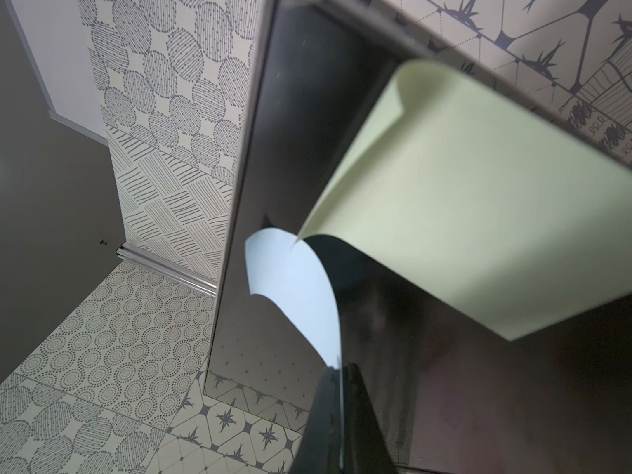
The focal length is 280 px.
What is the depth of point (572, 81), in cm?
33.9
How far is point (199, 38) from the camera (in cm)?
41.1
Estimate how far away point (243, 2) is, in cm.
36.9
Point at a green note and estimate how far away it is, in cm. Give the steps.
Location: (502, 214)
Endpoints: (354, 139), (625, 295)
Span in the image = sqrt((625 - 354)**2 + (295 - 139)**2) = 313 px
Real span ~ 6.7 cm
Depth = focal length * real span / span in the image = 280 * 6.7 / 313 = 6.0 cm
